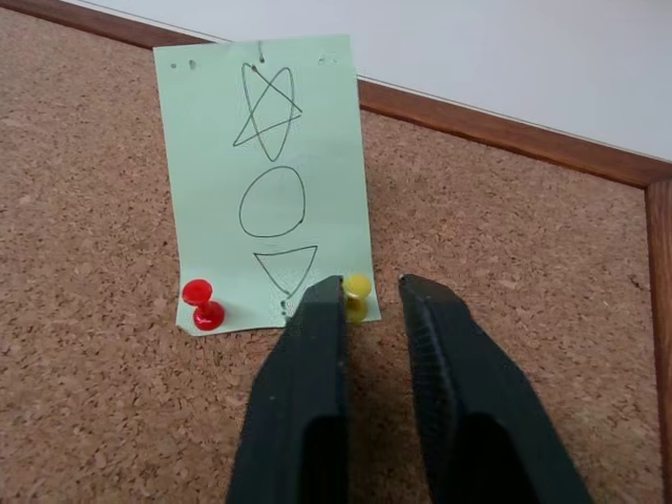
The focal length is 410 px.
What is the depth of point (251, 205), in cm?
11.0
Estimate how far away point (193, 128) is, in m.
0.107
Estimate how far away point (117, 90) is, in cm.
16.5
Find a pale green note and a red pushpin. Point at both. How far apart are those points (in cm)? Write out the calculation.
Pale green note: pixel (265, 135), depth: about 10.8 cm
Red pushpin: pixel (208, 314), depth: about 9.8 cm
Gap in the image plane: about 4.7 cm
Depth gap = 10.8 - 9.8 = 1.0 cm
Straight-line distance = sqrt(gap in the image plane^2 + depth gap^2) = sqrt(4.7^2 + 1.0^2) = 4.8 cm
